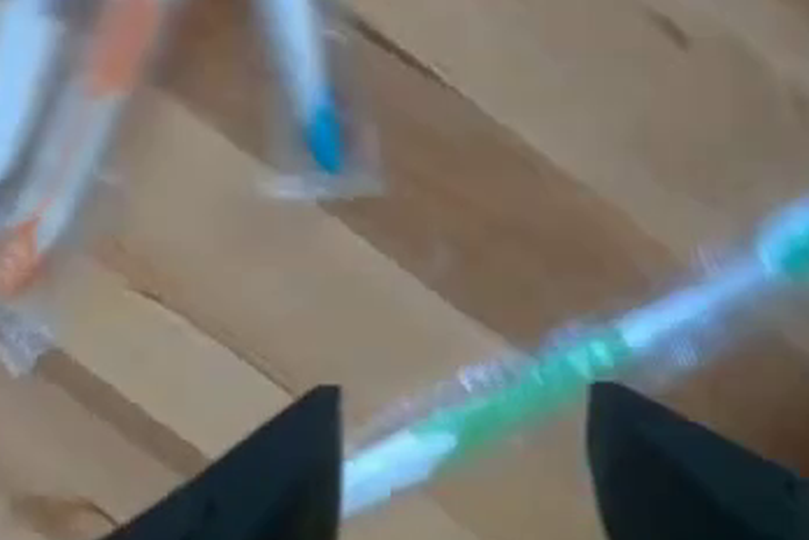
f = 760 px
| the toothbrush at (500, 396) L-R distance from jaws | Right by 1.4 cm |
| the toothbrush at (500, 396) forward distance from tips along the tool axis | 7.6 cm |
